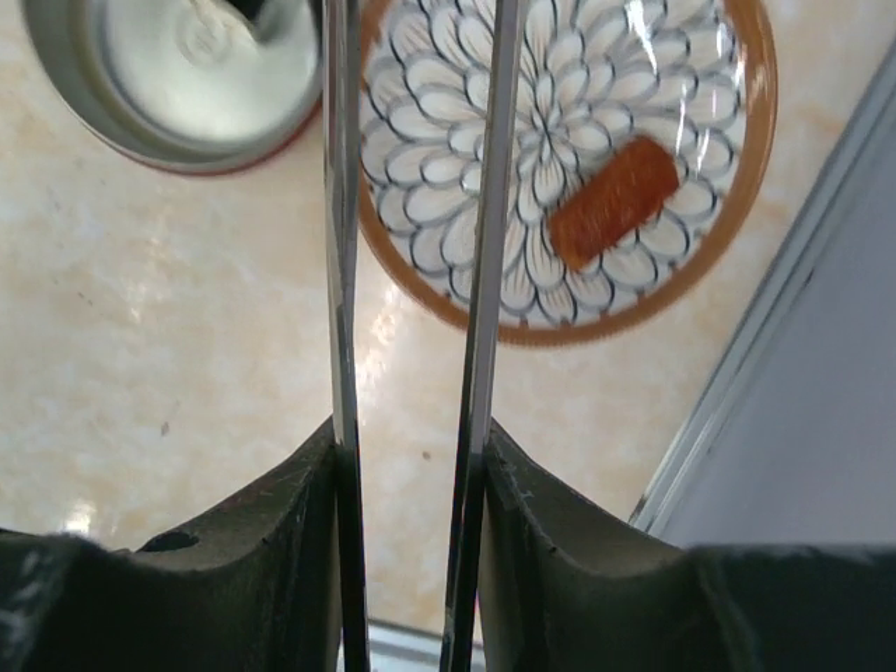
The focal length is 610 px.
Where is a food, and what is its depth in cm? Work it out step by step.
Position in the image: (627, 189)
Endpoints: (558, 257), (668, 153)
Size in the image = sqrt((668 - 558)**2 + (257 - 153)**2) = 151 px
Actual size ~ 7.4 cm
Depth = focal length * actual size / size in the image = 610 * 7.4 / 151 = 29.9 cm
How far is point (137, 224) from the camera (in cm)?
28.9
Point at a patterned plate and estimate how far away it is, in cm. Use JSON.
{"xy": [636, 66], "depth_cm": 29.1}
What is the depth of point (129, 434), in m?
0.320
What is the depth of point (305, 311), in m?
0.314
